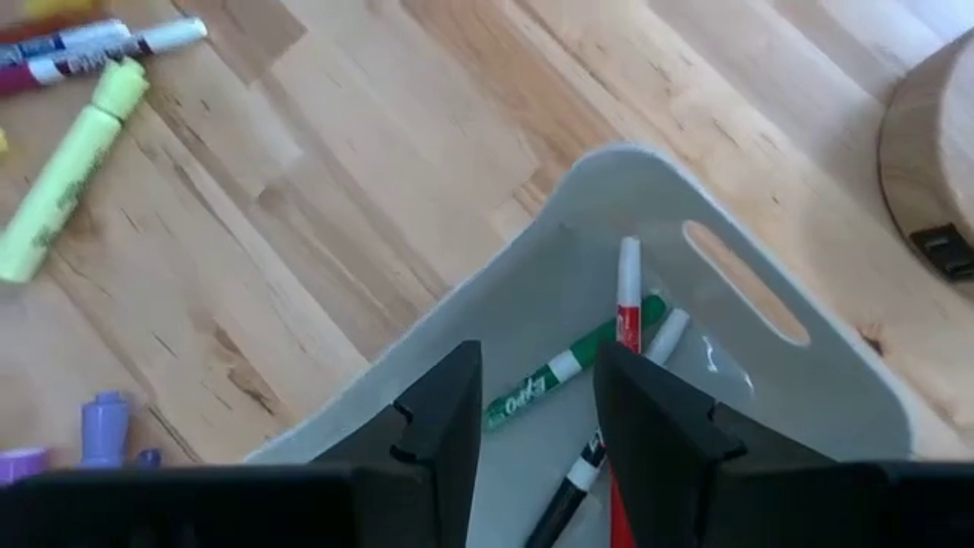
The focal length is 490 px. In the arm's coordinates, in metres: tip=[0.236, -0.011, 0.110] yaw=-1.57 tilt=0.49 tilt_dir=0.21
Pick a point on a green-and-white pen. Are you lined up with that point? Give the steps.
Green-and-white pen: at (572, 369)
Going straight down, the gripper lands at: (548, 346)
Error right in the image ≈ 0.011 m
Error up in the image ≈ -0.010 m
Image right, in the arm's axes = (cos(yaw), sin(yaw)) = (cos(-1.57), sin(-1.57)) = (0.001, -1.000)
Image up, in the arm's axes = (-sin(yaw), cos(yaw)) = (1.000, 0.001)
Move = error right * image right + error up * image up = 0.011 * (0.001, -1.000) + (-0.010) * (1.000, 0.001) = (-0.010, -0.011) m
Target = tip + move = (0.236, -0.011) + (-0.010, -0.011) = (0.226, -0.022) m
Distance to move = sqrt((-0.010)^2 + (-0.011)^2) = 0.015 m
Lined up (within 0.02 m)? 0.015 < 0.02, so yes
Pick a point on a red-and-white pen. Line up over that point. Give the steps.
Red-and-white pen: at (629, 297)
Going straight down, the gripper lands at: (548, 346)
Error right in the image ≈ 0.035 m
Error up in the image ≈ 0.021 m
Image right, in the arm's axes = (cos(yaw), sin(yaw)) = (cos(-1.57), sin(-1.57)) = (0.001, -1.000)
Image up, in the arm's axes = (-sin(yaw), cos(yaw)) = (1.000, 0.001)
Move = error right * image right + error up * image up = 0.035 * (0.001, -1.000) + 0.021 * (1.000, 0.001) = (0.021, -0.035) m
Target = tip + move = (0.236, -0.011) + (0.021, -0.035) = (0.257, -0.046) m
Distance to move = sqrt(0.021^2 + (-0.035)^2) = 0.041 m
Already lined up (within 0.02 m)? 0.041 >= 0.02, so no
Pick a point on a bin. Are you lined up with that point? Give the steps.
Bin: at (732, 379)
Going straight down, the gripper lands at: (548, 346)
Error right in the image ≈ 0.082 m
Error up in the image ≈ -0.015 m
Image right, in the arm's axes = (cos(yaw), sin(yaw)) = (cos(-1.57), sin(-1.57)) = (0.001, -1.000)
Image up, in the arm's axes = (-sin(yaw), cos(yaw)) = (1.000, 0.001)
Move = error right * image right + error up * image up = 0.082 * (0.001, -1.000) + (-0.015) * (1.000, 0.001) = (-0.015, -0.082) m
Target = tip + move = (0.236, -0.011) + (-0.015, -0.082) = (0.221, -0.093) m
Distance to move = sqrt((-0.015)^2 + (-0.082)^2) = 0.083 m
Lined up (within 0.02 m)? 0.083 >= 0.02, so no
